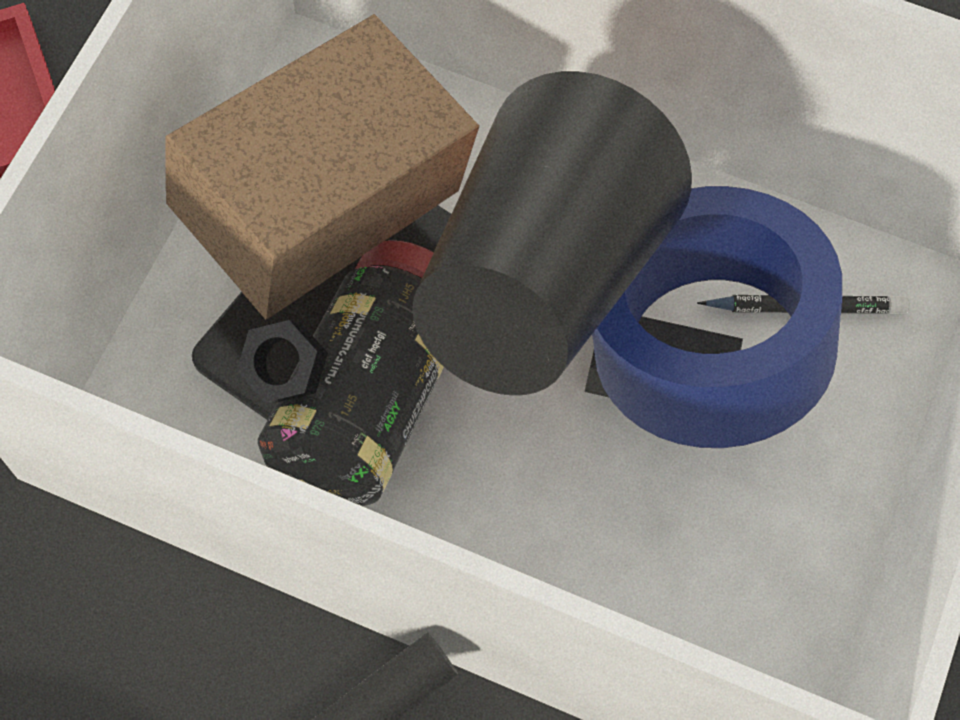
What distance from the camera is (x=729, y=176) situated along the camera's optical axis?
0.804m

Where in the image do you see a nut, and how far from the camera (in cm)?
(258, 356), 66.6 cm

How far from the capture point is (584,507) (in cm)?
73.2

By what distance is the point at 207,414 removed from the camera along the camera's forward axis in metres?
0.746

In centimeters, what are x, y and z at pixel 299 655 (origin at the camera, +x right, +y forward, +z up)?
(-8.3, 70.5, -13.6)

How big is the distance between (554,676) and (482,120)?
1.027 feet

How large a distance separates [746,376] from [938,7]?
334 mm

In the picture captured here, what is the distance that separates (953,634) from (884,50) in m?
0.264

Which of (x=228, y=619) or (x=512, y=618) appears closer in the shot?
(x=512, y=618)

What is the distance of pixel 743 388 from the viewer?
24.80 inches

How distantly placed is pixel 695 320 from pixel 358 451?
0.202 metres

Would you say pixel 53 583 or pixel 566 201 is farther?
pixel 53 583

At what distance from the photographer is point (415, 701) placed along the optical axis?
2.075ft

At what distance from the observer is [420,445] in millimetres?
742

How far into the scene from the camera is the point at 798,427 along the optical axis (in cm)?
75.0

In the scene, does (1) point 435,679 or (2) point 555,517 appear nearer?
(1) point 435,679

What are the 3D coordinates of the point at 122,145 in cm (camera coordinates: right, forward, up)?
(-16.0, 68.5, 9.6)

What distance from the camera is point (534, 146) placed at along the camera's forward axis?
59.4cm

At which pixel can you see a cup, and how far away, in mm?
(550, 229), 567 mm
